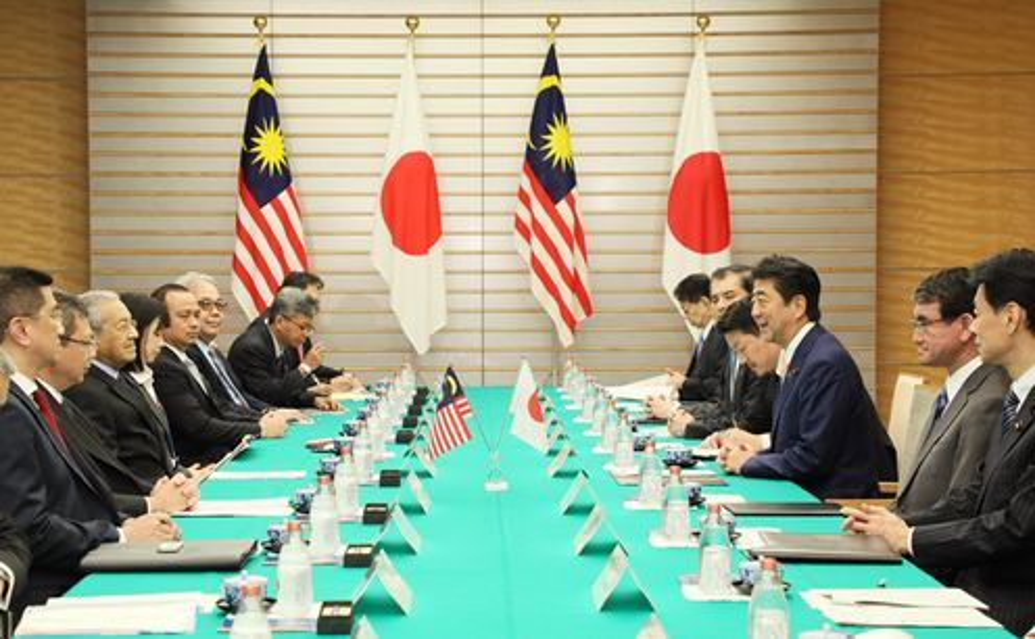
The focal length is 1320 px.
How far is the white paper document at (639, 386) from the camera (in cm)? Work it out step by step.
Endpoints: (610, 395), (669, 383)
Actual size ≈ 36.4 cm
Apparent size = sqrt((669 - 610)^2 + (395 - 383)^2) = 60 px
Depth = focal length * actual size / apparent size = 1320 * 36.4 / 60 = 800.8 cm
